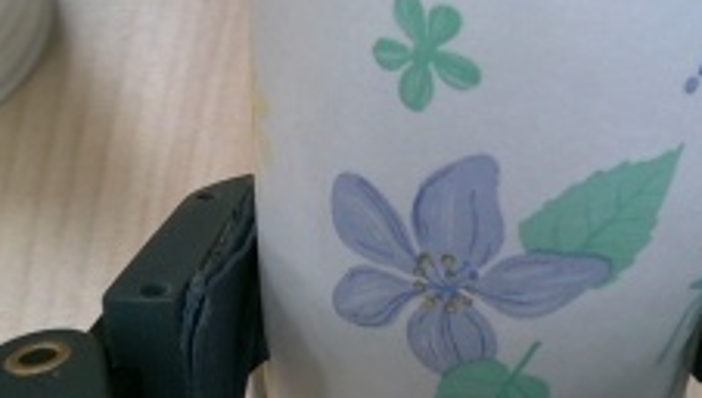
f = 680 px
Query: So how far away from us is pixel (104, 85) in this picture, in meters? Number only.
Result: 0.172
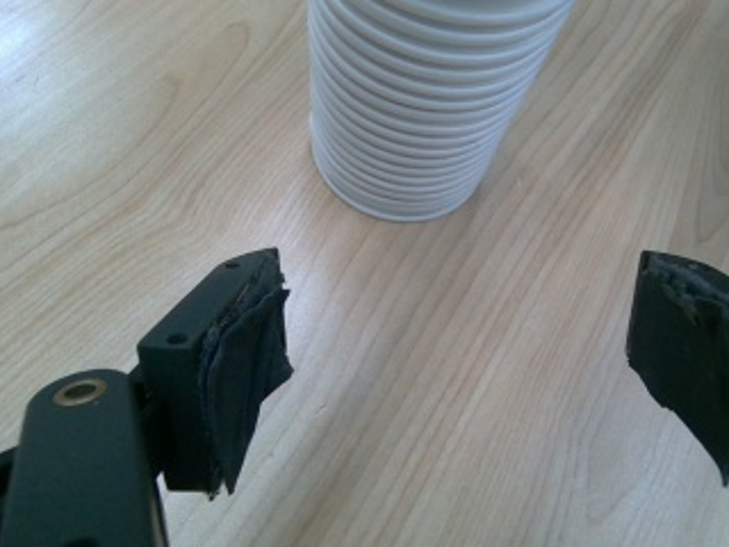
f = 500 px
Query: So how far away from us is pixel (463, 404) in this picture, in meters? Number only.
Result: 0.167
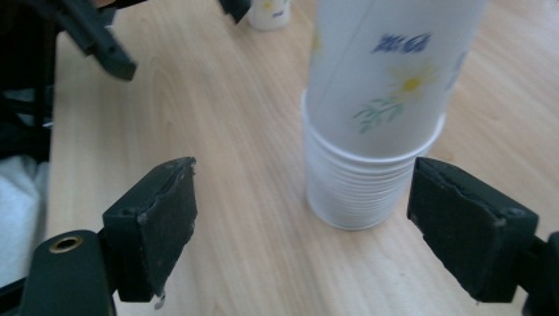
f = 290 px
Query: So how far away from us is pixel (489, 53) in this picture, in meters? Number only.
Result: 0.303
